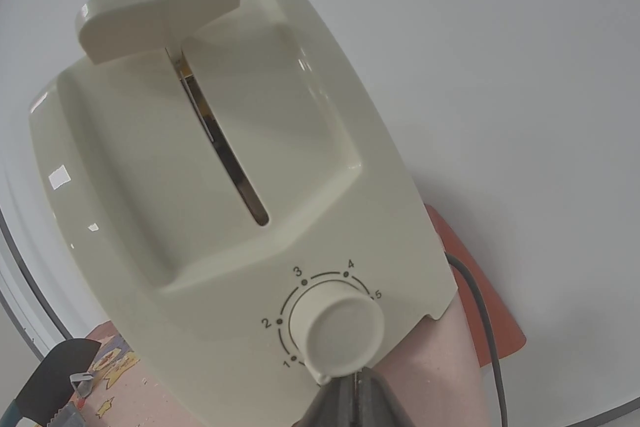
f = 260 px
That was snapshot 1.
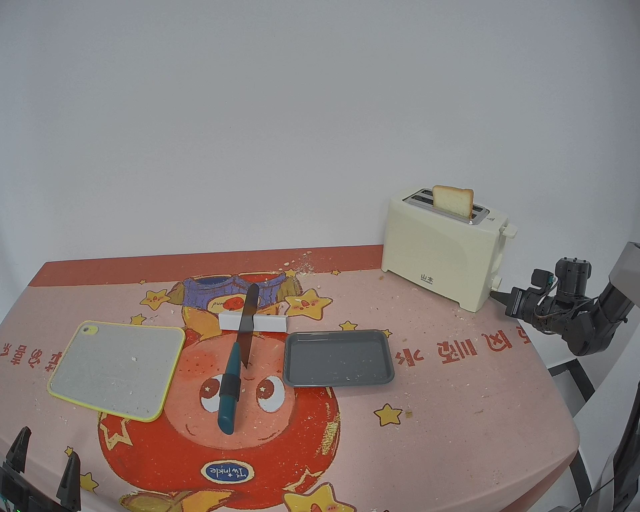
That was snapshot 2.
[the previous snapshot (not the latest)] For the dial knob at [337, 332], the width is 2.9 cm.
